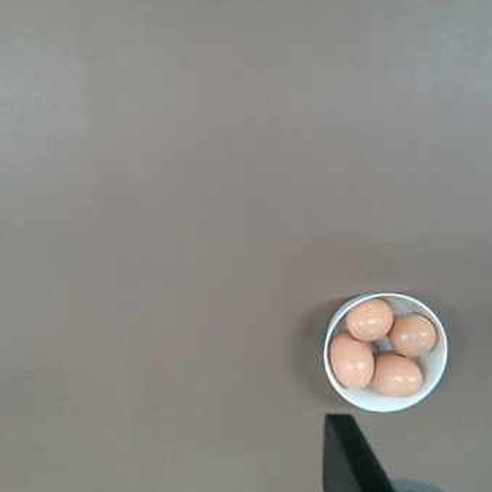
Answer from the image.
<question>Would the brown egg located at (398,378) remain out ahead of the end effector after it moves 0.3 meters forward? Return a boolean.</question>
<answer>True</answer>
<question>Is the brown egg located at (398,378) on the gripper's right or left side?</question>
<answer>Right</answer>
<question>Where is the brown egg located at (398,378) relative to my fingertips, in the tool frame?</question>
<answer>0.202 meters to the right, 0.131 meters down, 0.354 meters forward</answer>
